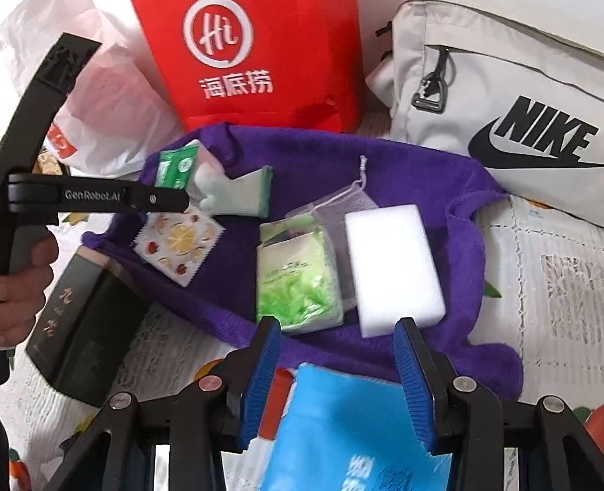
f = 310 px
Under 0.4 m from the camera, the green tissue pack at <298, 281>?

yes

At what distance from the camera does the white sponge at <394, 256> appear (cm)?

about 18.4 cm

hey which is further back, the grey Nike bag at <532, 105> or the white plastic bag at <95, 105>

the white plastic bag

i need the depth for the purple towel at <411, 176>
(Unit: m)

about 0.268 m

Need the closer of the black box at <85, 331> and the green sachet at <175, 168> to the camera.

the black box

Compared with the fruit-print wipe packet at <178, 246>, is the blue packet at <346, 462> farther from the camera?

no

